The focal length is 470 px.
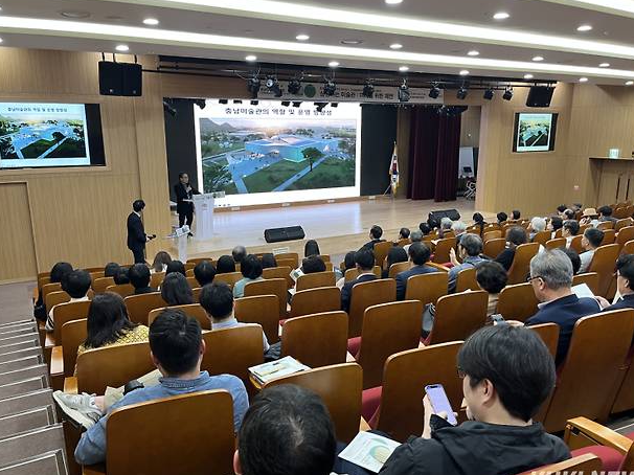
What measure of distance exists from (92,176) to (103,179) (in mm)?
183

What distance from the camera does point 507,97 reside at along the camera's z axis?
12047 millimetres

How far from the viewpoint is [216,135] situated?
13.8 meters

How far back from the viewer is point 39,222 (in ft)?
28.2

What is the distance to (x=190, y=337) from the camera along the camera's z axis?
1892mm

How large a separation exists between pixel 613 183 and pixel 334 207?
27.1 ft

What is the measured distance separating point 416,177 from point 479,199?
332 centimetres

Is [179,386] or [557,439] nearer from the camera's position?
[557,439]

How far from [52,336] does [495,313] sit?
11.4 feet

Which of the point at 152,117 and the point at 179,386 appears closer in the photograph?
the point at 179,386

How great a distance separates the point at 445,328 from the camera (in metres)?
3.25

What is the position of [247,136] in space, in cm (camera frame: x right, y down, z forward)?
(-208, -302, 1427)

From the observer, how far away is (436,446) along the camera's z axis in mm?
1270

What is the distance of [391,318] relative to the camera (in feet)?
9.99

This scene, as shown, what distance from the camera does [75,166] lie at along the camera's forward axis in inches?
343

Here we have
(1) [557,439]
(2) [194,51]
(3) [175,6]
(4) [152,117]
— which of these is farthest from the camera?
(4) [152,117]

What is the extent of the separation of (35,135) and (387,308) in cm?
787

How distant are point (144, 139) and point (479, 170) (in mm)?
9013

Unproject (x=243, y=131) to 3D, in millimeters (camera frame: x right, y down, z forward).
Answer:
(-2191, -3152, 14190)

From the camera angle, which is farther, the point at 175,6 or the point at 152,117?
the point at 152,117

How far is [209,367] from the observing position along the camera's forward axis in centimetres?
262

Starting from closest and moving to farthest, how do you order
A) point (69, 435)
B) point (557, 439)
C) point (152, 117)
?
point (557, 439) < point (69, 435) < point (152, 117)

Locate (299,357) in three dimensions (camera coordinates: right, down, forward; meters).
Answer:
(-0.10, 0.73, 2.88)
